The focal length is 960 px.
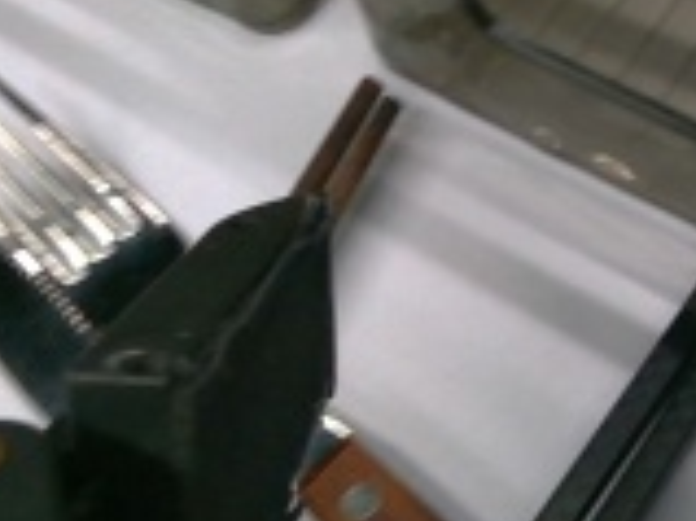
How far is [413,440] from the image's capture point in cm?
16.5

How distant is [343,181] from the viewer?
0.184 meters

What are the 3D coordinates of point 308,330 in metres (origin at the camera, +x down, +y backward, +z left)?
(0.006, -0.090, 0.003)

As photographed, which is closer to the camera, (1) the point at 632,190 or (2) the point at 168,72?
(1) the point at 632,190

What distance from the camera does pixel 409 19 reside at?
173mm

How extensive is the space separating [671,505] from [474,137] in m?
0.080

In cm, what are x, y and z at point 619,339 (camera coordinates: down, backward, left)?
(1.4, -16.2, -4.7)

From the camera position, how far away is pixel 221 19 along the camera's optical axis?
0.219 meters

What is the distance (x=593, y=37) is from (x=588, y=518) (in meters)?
0.098

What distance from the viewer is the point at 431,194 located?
185 millimetres

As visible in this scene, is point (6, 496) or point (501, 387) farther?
point (501, 387)

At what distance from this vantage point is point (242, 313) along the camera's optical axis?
7.6 centimetres

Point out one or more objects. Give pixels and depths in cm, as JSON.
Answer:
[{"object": "black chopsticks", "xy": [619, 475], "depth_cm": 14.7}]

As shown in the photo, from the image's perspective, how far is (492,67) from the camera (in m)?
0.166

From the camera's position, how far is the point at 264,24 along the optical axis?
211 millimetres

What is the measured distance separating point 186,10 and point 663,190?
0.119 meters

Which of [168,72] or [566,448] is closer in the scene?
[566,448]

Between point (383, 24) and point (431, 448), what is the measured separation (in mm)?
79
